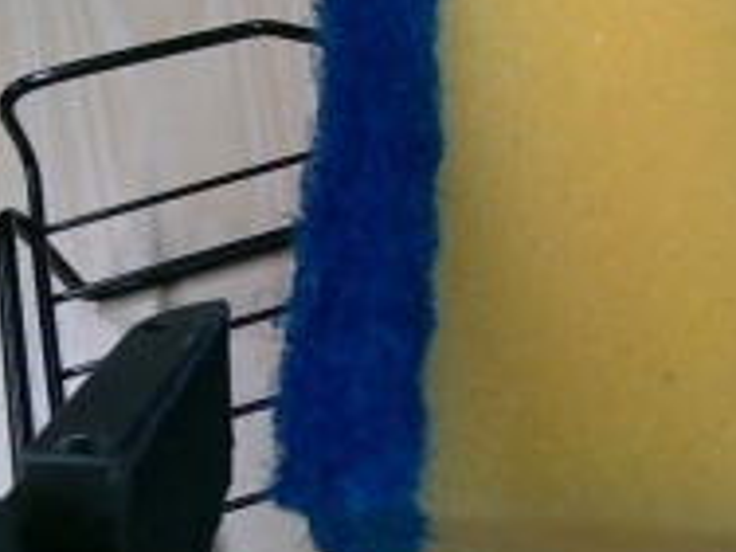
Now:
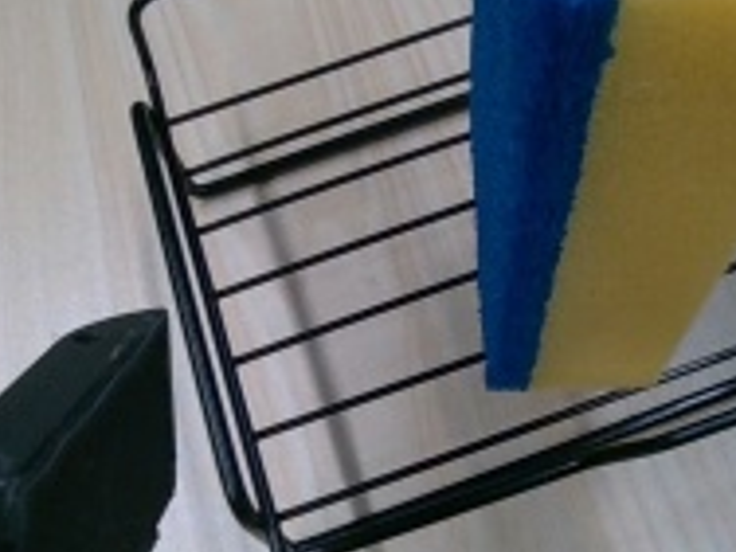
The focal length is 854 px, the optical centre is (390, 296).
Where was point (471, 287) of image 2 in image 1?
hidden
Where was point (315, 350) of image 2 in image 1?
hidden
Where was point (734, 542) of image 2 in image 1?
out of view
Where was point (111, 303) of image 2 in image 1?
out of view
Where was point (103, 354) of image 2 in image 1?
on the gripper
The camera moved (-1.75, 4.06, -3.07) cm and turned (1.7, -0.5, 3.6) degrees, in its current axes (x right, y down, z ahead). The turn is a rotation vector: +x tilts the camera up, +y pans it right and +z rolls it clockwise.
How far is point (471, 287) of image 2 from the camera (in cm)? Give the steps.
Same point in image 1: hidden, so can't triangulate
Depth by eye ≈ 22.3 cm
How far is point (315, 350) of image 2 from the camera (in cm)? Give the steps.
Same point in image 1: hidden, so can't triangulate
Depth by eye ≈ 22.1 cm
